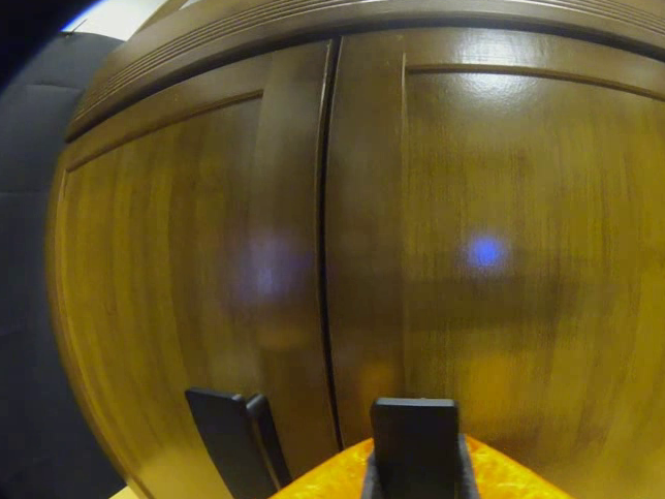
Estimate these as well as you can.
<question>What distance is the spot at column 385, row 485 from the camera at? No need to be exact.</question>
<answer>0.09 m</answer>
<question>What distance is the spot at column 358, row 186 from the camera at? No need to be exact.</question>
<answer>0.13 m</answer>
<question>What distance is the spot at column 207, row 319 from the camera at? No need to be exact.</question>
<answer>0.15 m</answer>
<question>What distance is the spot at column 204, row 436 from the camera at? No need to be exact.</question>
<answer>0.12 m</answer>
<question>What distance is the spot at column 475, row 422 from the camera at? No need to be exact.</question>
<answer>0.11 m</answer>
